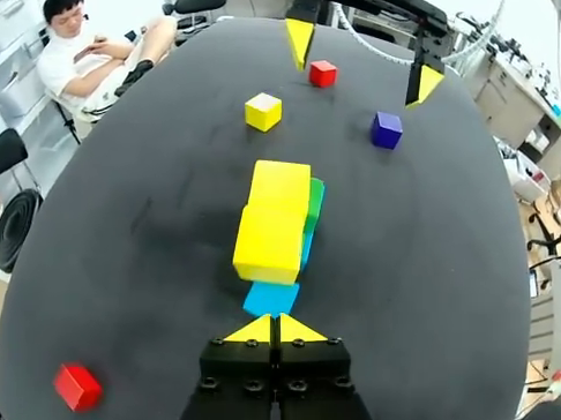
> Switching this landscape shot to portrait by rotating it 90 degrees to the left, is the placed yellow cube at (279,187) below or above the purple cube at (387,126)?
Below.
> Using a heat-style depth colormap where near is light and far is dark, would the green cube at (318,199) or the purple cube at (387,126) be the darker patch? Answer the purple cube at (387,126) or the green cube at (318,199).
The purple cube.
> In the camera view, does sliding the purple cube at (387,126) away from the placed yellow cube at (279,187) mean moving it left or right?
Right.
> Using a depth slice that isolates whichever of the placed yellow cube at (279,187) and the purple cube at (387,126) is nearer, would the slice contain the purple cube at (387,126)?
No.
